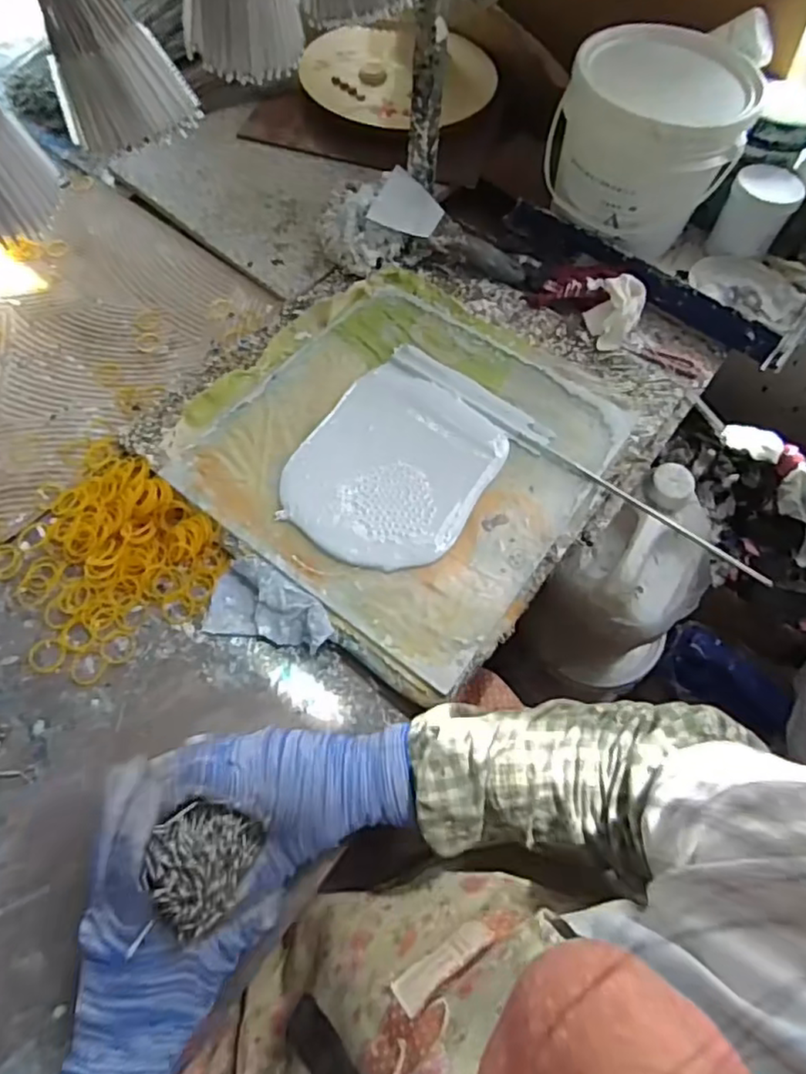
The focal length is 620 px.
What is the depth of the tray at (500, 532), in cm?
63.2
